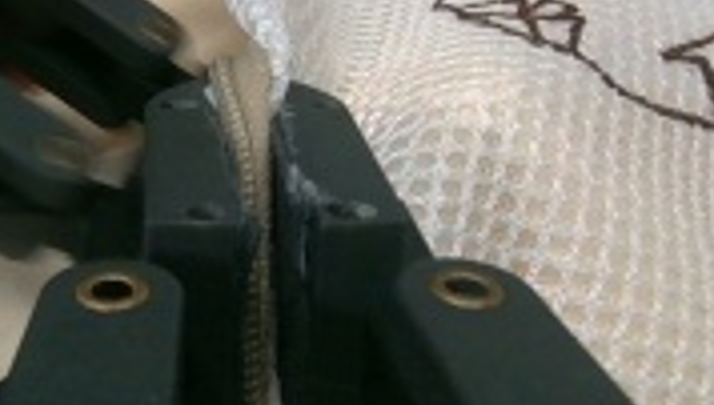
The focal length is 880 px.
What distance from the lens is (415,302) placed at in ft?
0.242

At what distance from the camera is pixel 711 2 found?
21.2cm

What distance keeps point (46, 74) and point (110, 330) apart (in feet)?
0.281

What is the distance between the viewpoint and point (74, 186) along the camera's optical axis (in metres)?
0.112

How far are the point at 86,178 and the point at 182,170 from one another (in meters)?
0.034

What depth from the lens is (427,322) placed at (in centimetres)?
7.1

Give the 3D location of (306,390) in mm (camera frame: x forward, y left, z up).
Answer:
(84, 5, -18)

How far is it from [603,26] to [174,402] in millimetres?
166

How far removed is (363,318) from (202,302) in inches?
0.58

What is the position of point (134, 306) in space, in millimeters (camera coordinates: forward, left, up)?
(68, 18, -8)

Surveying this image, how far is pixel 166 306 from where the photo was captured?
68mm

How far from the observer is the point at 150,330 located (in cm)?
6.6

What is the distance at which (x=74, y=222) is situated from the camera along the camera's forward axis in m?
0.117

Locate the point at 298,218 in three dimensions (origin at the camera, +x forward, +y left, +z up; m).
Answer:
(0.084, 0.006, -0.001)

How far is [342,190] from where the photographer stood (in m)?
0.084

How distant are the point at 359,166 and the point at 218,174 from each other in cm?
1.4

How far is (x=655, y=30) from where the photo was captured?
0.206 metres
